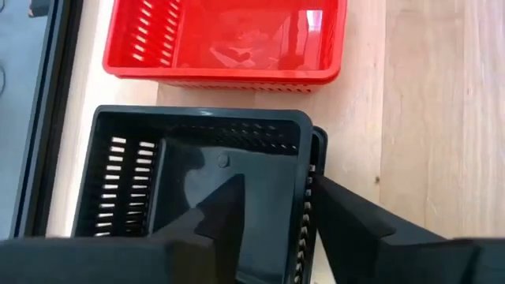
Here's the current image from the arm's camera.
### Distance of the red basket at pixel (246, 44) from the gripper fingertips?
~13.8 cm

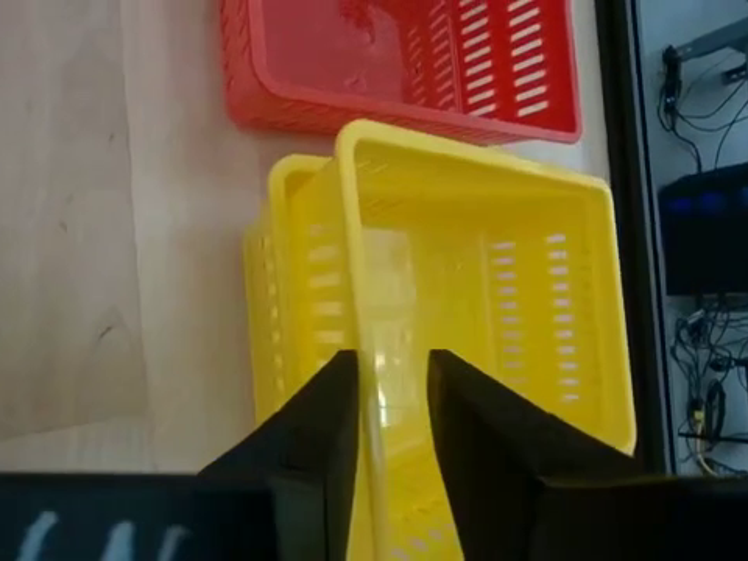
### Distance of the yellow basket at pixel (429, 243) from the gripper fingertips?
~11.7 cm

